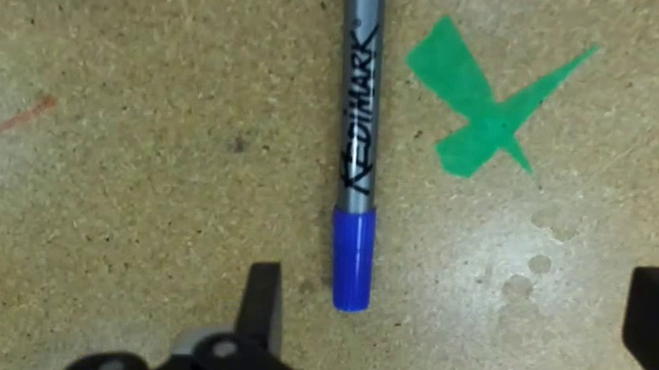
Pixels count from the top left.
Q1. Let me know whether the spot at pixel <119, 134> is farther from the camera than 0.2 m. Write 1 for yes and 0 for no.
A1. 1

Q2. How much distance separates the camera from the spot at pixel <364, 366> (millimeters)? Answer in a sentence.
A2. From where the picture was taken, the spot at pixel <364, 366> is about 289 mm away.

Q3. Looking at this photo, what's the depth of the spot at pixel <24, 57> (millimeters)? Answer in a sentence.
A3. Measured from the camera, the spot at pixel <24, 57> is 238 mm away.

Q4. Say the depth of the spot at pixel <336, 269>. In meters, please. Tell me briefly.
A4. The depth of the spot at pixel <336, 269> is 0.257 m.

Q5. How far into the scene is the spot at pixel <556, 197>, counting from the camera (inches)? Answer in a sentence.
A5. The distance from the camera to the spot at pixel <556, 197> is 10.6 in.

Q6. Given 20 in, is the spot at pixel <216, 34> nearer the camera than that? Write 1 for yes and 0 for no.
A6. 1

